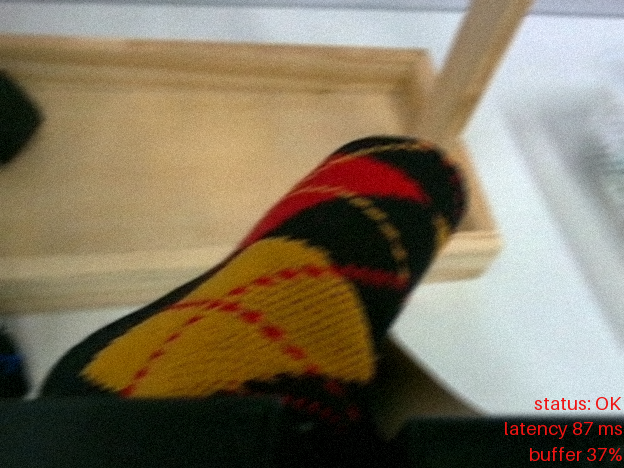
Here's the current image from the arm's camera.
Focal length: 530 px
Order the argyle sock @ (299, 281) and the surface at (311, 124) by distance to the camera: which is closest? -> argyle sock @ (299, 281)
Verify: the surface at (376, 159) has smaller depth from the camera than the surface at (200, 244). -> Yes
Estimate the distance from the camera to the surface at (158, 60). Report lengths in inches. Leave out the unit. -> 19.0
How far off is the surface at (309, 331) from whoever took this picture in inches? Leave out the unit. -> 2.9
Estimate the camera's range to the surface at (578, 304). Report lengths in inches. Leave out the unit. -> 17.4
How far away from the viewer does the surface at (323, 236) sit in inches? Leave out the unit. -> 3.4
